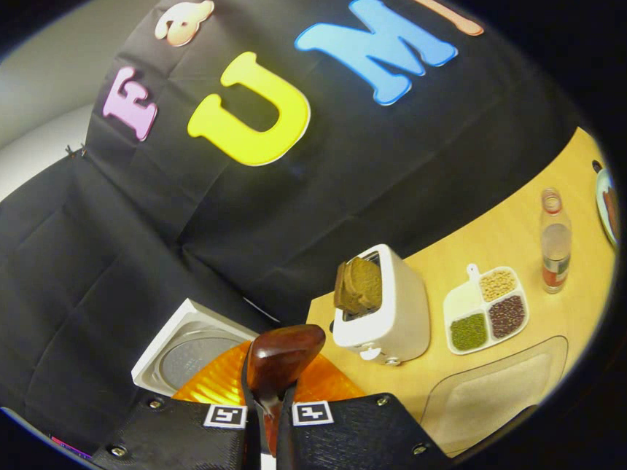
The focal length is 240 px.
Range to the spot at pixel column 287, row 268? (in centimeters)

72.1

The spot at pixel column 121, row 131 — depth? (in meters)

0.499

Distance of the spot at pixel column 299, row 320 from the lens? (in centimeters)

86.2

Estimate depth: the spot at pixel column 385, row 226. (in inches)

23.6

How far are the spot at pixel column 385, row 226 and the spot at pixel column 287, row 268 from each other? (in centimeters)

32.9

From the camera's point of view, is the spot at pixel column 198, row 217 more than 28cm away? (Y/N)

Y.

